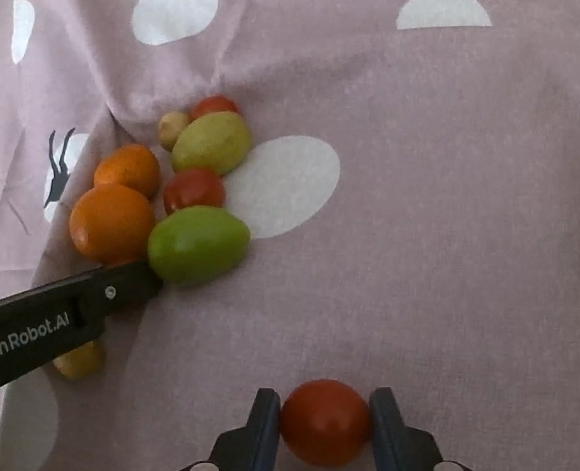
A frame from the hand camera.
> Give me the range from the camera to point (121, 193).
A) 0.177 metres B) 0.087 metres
A
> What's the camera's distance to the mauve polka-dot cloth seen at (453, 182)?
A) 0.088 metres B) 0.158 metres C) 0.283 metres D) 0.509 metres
B
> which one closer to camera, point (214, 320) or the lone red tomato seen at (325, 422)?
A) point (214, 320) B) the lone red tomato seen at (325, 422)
B
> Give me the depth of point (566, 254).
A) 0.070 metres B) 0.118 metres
B
